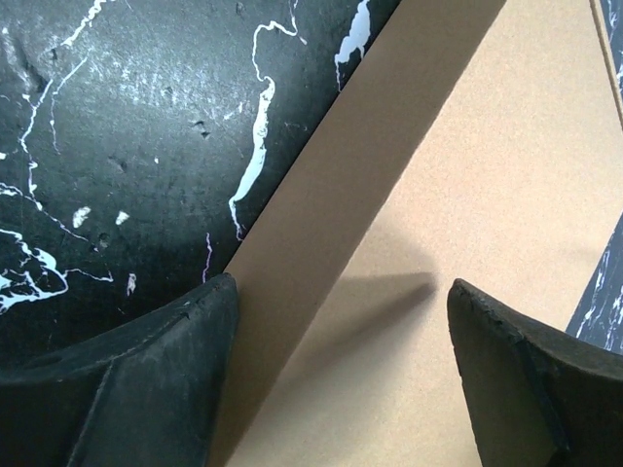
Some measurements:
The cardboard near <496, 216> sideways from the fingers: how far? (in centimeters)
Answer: right by 6.3
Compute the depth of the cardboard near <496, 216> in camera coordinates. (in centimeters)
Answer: 17.0
